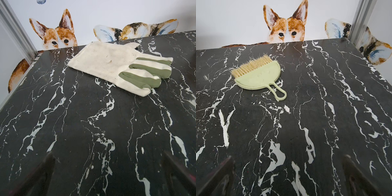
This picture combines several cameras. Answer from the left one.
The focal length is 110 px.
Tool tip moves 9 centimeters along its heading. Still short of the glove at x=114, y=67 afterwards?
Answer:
Yes.
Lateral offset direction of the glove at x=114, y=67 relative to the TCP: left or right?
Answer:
Right.
